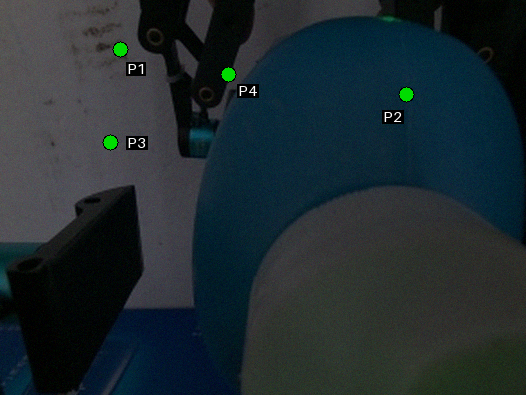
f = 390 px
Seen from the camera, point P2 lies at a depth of 6.7 cm.
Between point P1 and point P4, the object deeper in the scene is point P1.
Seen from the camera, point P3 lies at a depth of 30.3 cm.
